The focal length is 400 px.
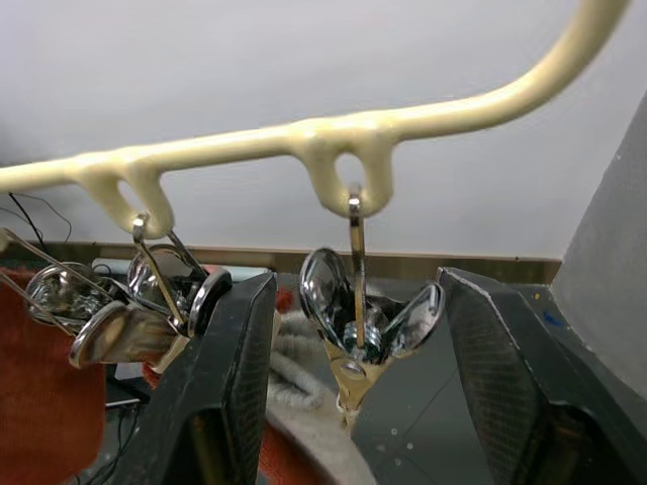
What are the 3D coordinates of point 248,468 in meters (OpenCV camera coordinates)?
(-0.013, 0.041, 0.070)

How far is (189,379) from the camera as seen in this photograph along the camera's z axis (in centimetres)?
6.3

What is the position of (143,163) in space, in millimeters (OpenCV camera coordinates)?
(-38, -16, 83)

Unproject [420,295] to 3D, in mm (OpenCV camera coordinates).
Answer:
(24, 14, 97)

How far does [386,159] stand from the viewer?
79 millimetres

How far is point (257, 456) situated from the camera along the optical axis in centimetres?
7.5

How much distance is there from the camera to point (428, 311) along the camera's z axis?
0.309 ft

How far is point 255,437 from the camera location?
7.3 cm

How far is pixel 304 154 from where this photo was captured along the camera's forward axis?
7.8cm

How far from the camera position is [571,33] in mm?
69

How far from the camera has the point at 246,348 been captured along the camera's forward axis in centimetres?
7.0

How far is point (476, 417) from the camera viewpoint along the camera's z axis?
0.267 ft
